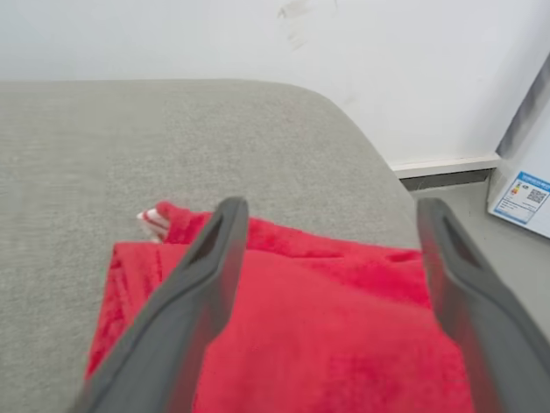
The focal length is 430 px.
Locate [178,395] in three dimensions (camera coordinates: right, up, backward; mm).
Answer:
(-15, -30, -72)

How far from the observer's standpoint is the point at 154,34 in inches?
20.29

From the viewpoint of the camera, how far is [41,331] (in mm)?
207

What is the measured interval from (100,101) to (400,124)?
495 millimetres

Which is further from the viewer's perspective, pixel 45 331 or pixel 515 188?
pixel 515 188

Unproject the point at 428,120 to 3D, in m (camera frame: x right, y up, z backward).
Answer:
(0.266, 0.149, -0.713)

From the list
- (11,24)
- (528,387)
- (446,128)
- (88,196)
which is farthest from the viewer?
(446,128)

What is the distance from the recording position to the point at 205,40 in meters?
0.535

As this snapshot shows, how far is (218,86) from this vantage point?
1.351ft

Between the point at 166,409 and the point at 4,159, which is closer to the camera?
the point at 166,409

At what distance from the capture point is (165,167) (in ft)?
0.995

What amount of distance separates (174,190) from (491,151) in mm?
725

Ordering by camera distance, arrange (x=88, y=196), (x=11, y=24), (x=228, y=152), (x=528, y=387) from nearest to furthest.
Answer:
(x=528, y=387) → (x=88, y=196) → (x=228, y=152) → (x=11, y=24)

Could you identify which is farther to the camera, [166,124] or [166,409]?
[166,124]

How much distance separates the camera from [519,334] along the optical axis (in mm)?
65

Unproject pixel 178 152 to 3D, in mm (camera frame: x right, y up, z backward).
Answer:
(-69, 40, -318)

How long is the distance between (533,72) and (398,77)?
26.9 centimetres

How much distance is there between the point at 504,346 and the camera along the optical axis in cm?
6.4

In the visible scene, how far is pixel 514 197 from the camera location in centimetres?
76.7

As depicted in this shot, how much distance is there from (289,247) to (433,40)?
1.679ft

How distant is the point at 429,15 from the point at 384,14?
7.4 cm

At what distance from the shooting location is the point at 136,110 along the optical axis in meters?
0.356
